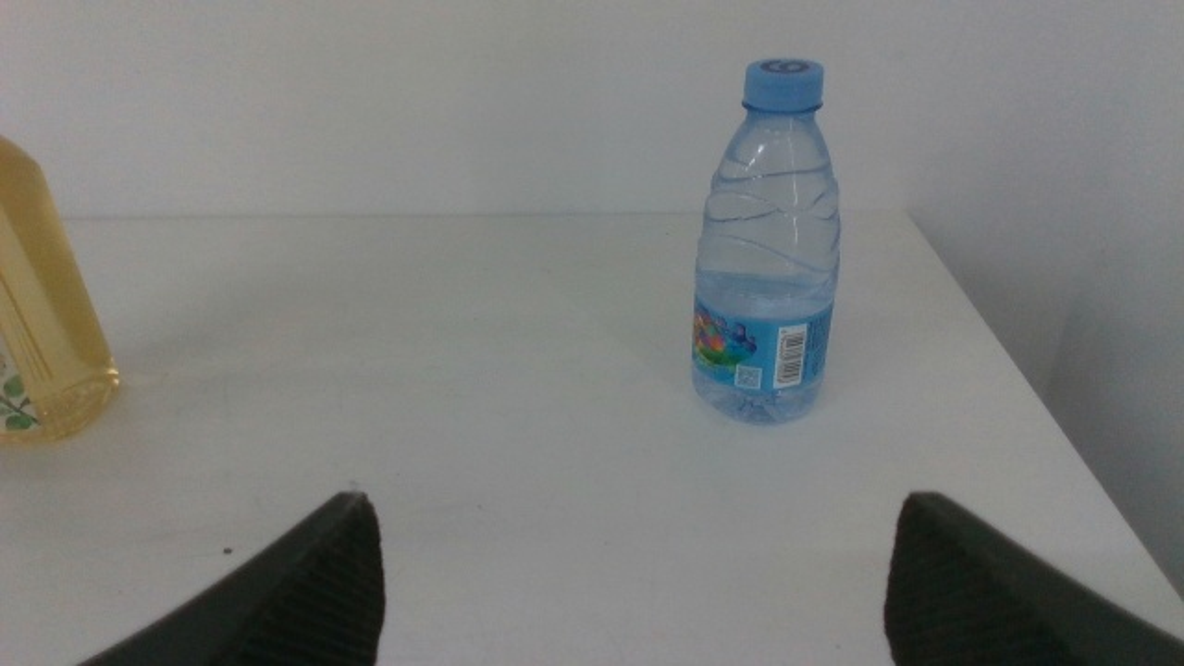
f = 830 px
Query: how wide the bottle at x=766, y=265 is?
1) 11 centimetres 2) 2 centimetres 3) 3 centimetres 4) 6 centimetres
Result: 4
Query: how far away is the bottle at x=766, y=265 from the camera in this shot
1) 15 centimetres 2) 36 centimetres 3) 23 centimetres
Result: 2
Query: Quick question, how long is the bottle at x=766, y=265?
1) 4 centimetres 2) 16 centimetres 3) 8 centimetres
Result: 2
